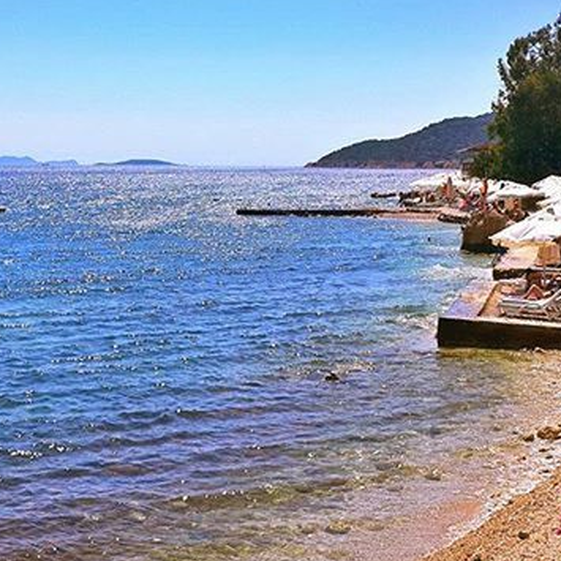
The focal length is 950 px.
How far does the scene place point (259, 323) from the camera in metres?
26.3

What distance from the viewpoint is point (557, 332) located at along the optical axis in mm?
21058

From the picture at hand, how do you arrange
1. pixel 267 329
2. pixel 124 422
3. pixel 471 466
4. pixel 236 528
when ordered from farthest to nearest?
pixel 267 329 → pixel 124 422 → pixel 471 466 → pixel 236 528

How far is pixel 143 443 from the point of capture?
48.9 ft

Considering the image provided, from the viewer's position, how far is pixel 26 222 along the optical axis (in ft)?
253

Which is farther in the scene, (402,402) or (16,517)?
(402,402)

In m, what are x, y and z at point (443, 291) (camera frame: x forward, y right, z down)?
(31.53, 5.36, 0.36)

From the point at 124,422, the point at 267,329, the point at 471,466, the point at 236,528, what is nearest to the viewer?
the point at 236,528

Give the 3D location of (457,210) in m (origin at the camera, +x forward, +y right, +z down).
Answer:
(66.50, 12.35, -4.86)

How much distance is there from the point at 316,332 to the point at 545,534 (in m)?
15.2

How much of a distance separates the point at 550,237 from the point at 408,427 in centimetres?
1114

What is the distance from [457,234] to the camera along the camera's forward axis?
178 ft

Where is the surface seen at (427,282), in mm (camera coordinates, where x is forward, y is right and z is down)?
(33988, 5223, 50)

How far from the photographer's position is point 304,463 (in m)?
13.7

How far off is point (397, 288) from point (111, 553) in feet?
75.1

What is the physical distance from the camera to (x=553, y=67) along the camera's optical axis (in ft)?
236

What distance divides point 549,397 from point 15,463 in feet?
30.1

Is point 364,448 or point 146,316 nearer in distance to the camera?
point 364,448

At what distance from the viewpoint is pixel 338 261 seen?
42137mm

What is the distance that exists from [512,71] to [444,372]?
5922 centimetres

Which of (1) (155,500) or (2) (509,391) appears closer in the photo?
(1) (155,500)

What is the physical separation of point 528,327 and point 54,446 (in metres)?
11.2

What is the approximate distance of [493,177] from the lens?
73879mm
